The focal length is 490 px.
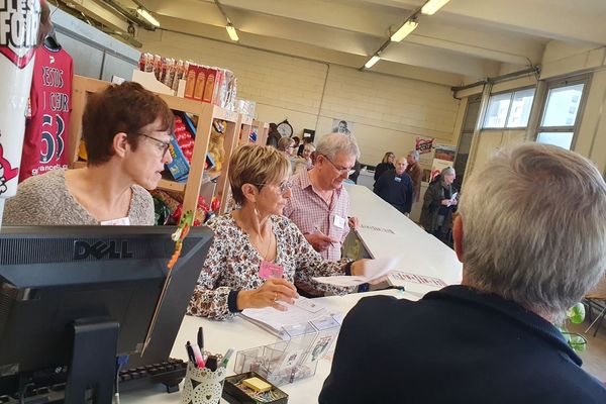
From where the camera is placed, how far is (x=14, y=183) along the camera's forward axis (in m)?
0.61

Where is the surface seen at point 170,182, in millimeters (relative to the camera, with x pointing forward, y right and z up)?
(2834, -766, 114)

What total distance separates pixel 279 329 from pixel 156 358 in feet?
2.14

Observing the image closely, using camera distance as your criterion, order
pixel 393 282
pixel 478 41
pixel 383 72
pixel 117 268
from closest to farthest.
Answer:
pixel 117 268 < pixel 393 282 < pixel 478 41 < pixel 383 72

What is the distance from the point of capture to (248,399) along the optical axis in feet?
4.22

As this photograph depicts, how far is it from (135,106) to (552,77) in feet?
27.4

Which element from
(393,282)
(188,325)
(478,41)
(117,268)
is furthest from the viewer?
(478,41)

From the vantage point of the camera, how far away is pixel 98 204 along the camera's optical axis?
1.82 meters

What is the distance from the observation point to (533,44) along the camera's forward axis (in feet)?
29.6

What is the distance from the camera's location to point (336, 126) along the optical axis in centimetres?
1305

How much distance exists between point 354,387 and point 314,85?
1252 centimetres

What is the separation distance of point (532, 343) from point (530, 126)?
354 inches

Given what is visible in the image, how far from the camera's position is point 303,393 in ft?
4.79

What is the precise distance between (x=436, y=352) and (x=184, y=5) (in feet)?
36.8

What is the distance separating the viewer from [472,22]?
7266mm

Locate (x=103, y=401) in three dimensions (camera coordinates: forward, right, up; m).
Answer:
(0.96, -0.39, -0.39)

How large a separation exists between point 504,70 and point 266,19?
5.27 metres

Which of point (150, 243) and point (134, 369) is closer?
point (150, 243)

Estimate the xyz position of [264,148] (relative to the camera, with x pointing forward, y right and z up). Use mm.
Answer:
(2146, -170, 232)

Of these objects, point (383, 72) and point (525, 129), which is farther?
point (383, 72)

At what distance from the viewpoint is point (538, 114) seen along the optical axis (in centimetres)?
884

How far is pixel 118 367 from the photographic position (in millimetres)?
1134

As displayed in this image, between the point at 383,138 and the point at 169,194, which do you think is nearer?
the point at 169,194
